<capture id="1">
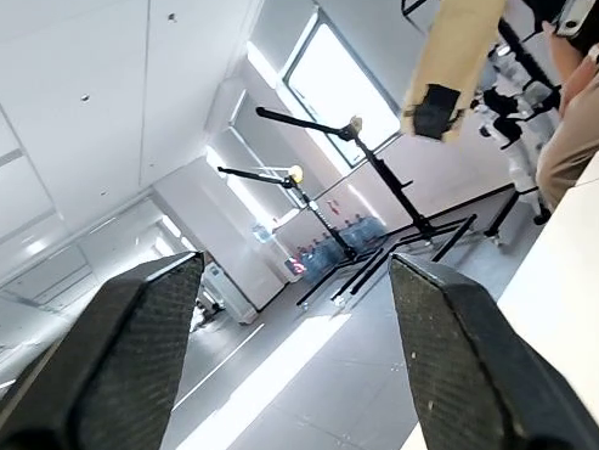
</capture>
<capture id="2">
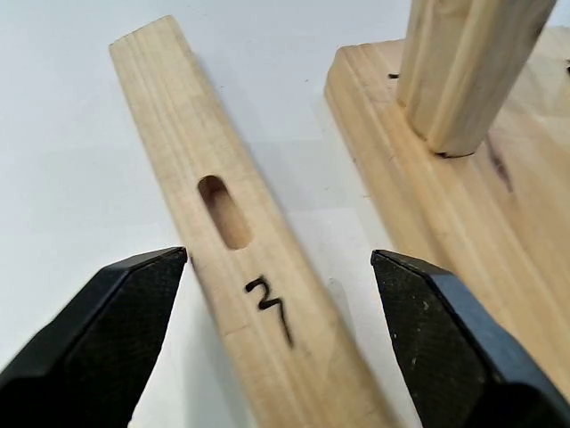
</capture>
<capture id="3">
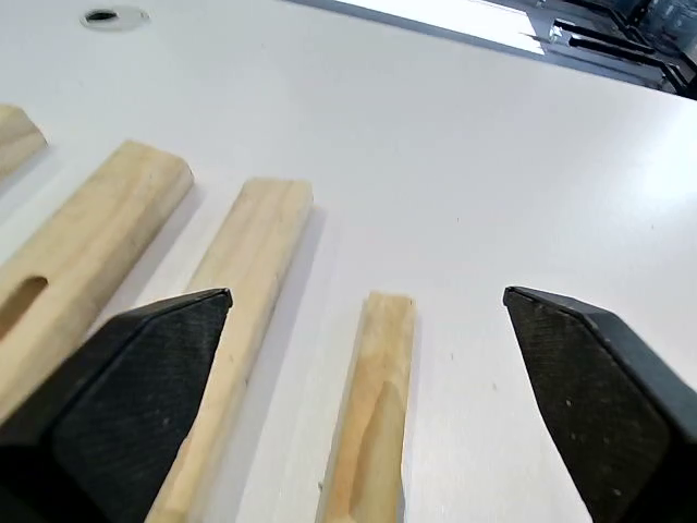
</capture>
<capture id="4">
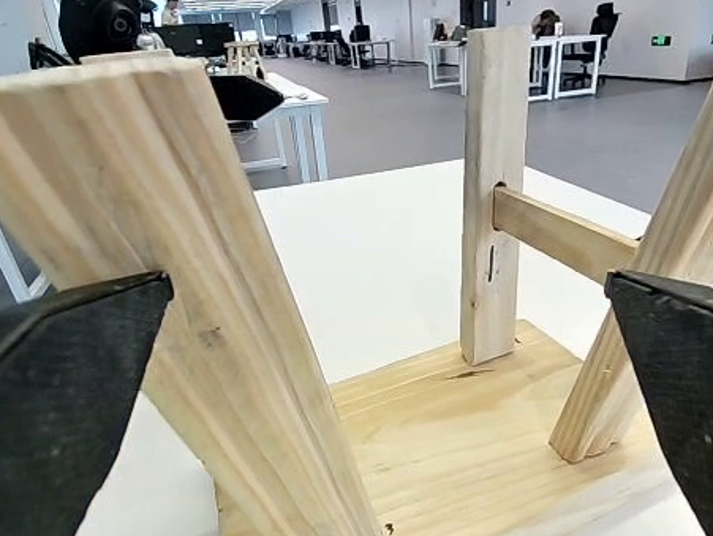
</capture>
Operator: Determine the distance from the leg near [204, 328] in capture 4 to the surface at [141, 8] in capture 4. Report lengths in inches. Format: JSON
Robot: {"answer_in": 10.2}
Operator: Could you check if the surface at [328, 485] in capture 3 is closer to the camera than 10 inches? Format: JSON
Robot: {"answer": true}
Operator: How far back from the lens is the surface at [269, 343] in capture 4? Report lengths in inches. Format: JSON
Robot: {"answer_in": 5.3}
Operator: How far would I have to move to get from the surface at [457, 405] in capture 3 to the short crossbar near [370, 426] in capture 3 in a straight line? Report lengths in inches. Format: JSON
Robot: {"answer_in": 1.9}
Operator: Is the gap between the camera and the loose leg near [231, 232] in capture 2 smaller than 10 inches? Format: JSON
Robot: {"answer": true}
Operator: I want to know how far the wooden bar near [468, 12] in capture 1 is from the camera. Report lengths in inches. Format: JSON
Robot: {"answer_in": 6.0}
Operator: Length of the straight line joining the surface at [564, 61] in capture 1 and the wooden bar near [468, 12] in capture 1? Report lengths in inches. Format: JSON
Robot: {"answer_in": 41.6}
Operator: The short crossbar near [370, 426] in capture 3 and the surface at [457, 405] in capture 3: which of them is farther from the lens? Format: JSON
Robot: {"answer": "surface at [457, 405] in capture 3"}
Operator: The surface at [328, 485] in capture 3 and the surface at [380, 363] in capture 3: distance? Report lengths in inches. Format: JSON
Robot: {"answer_in": 2.0}
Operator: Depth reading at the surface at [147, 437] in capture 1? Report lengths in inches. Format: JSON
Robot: {"answer_in": 2.8}
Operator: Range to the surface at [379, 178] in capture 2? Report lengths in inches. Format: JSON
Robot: {"answer_in": 4.7}
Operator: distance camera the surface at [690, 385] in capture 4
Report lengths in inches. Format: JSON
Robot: {"answer_in": 2.8}
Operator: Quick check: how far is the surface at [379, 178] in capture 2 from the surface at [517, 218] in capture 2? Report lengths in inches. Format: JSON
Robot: {"answer_in": 2.1}
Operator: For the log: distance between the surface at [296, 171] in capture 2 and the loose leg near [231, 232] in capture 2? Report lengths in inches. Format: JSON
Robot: {"answer_in": 2.0}
